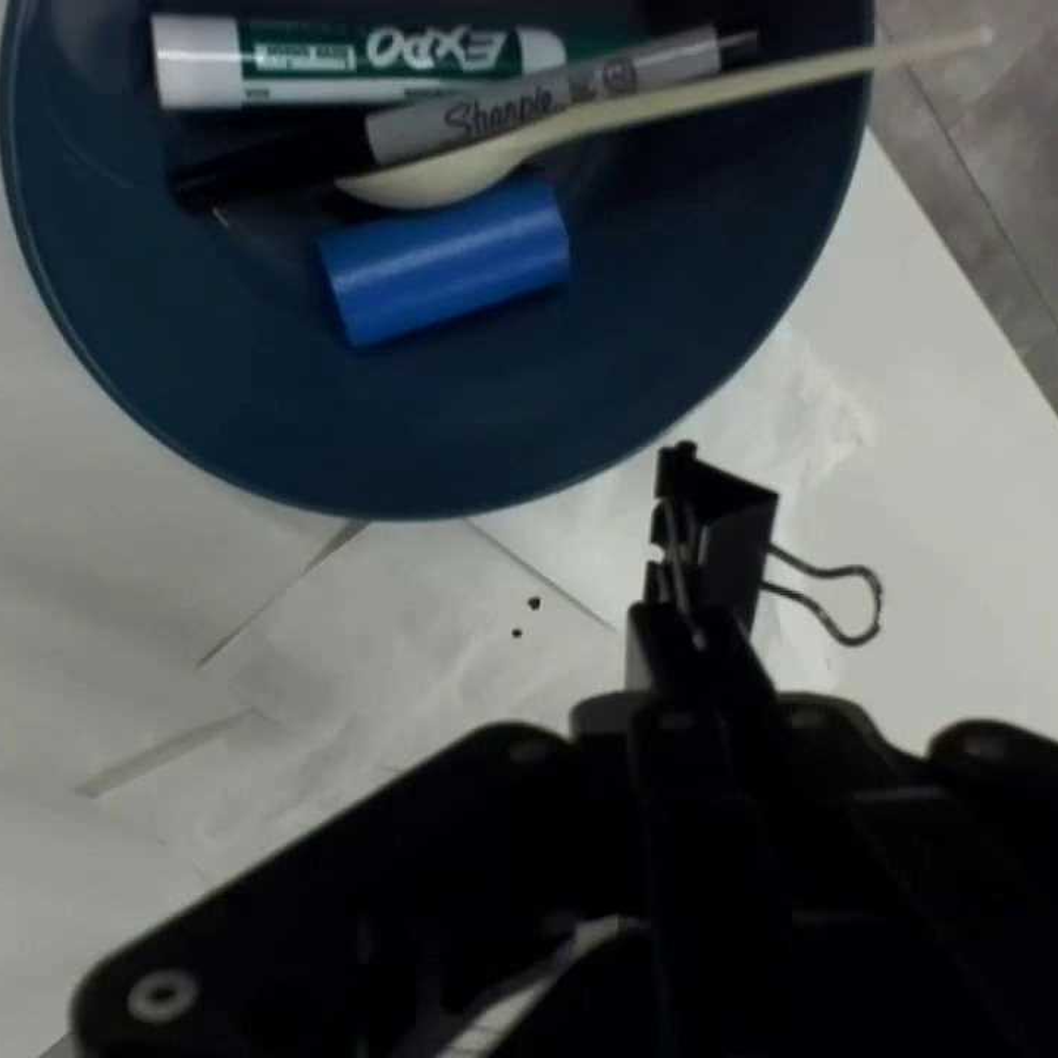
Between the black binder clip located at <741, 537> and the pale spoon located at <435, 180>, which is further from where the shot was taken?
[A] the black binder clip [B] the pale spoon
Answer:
B
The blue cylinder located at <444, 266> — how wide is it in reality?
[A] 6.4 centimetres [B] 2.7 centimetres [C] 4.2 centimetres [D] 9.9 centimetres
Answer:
B
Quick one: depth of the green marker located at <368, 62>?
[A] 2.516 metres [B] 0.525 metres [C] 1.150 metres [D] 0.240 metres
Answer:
D
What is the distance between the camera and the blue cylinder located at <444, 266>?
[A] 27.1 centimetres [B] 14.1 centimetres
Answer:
A
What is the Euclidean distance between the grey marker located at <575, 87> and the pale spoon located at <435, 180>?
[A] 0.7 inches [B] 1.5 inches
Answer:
B
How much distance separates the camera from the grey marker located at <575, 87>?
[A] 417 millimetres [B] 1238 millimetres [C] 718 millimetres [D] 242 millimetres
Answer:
D
